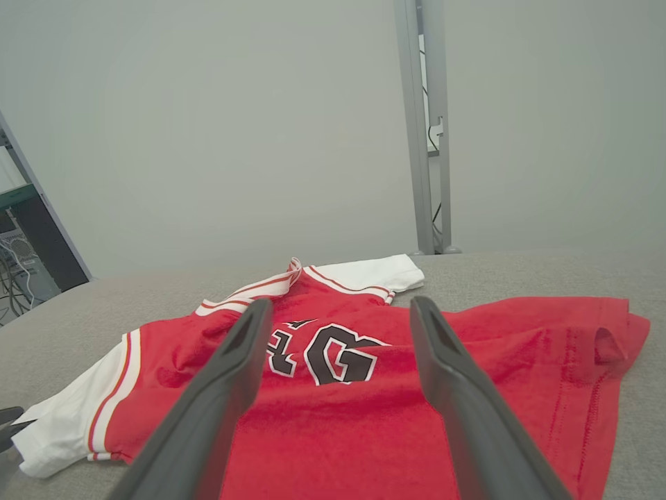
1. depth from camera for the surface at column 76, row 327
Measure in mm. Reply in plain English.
Roughly 446mm from the viewpoint.
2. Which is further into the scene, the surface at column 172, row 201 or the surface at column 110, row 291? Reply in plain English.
The surface at column 172, row 201 lies farther out.
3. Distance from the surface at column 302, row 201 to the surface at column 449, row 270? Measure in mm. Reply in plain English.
That's roughly 421mm.
